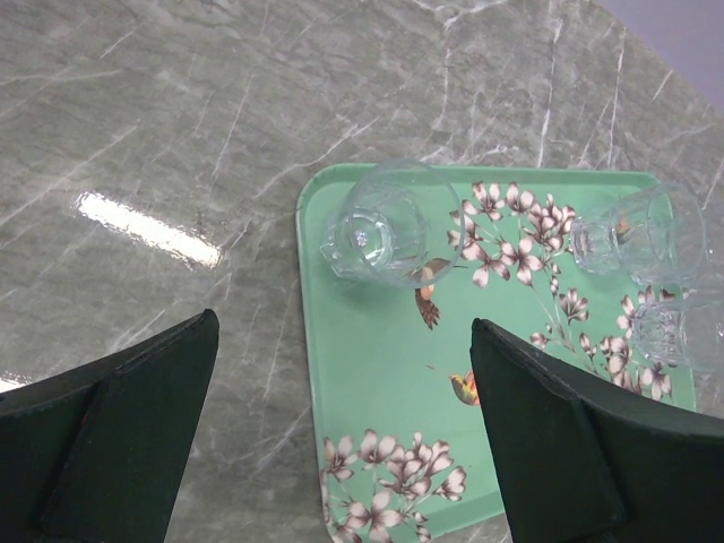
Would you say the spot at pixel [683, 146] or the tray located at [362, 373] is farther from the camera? spot at pixel [683, 146]
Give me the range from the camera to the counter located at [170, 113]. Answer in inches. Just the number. 12.5
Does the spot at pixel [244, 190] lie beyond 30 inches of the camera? nope
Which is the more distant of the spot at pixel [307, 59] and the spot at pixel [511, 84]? spot at pixel [511, 84]
